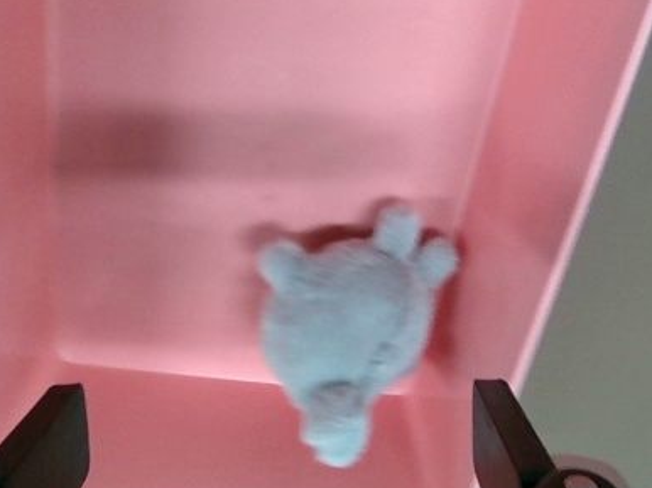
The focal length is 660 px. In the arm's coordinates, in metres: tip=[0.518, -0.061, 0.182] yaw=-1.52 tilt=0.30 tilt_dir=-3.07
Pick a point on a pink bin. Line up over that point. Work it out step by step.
Pink bin: at (208, 21)
Going straight down, the gripper lands at: (295, 128)
Gap right in the picture ≈ -0.039 m
Gap up in the picture ≈ 0.055 m
Picture right, in the arm's axes = (cos(yaw), sin(yaw)) = (cos(-1.52), sin(-1.52)) = (0.051, -0.999)
Picture up, in the arm's axes = (-sin(yaw), cos(yaw)) = (0.999, 0.051)
Move = gap right × picture right + gap up × picture up = -0.039 × (0.051, -0.999) + 0.055 × (0.999, 0.051) = (0.053, 0.042) m
Target = tip + move = (0.518, -0.061) + (0.053, 0.042) = (0.571, -0.019) m
Distance to move = √(0.053² + 0.042²) = 0.068 m
Lined up before the move (within 0.02 m)? 0.068 ≥ 0.02, so no
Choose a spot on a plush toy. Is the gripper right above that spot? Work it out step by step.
Plush toy: at (347, 321)
Going straight down, the gripper lands at: (295, 128)
Gap right in the picture ≈ 0.023 m
Gap up in the picture ≈ -0.073 m
Picture right, in the arm's axes = (cos(yaw), sin(yaw)) = (cos(-1.52), sin(-1.52)) = (0.051, -0.999)
Picture up, in the arm's axes = (-sin(yaw), cos(yaw)) = (0.999, 0.051)
Move = gap right × picture right + gap up × picture up = 0.023 × (0.051, -0.999) + (-0.073) × (0.999, 0.051) = (-0.072, -0.027) m
Target = tip + move = (0.518, -0.061) + (-0.072, -0.027) = (0.446, -0.088) m
Distance to move = √((-0.072)² + (-0.027)²) = 0.077 m
Lined up (within 0.02 m)? 0.077 ≥ 0.02, so no
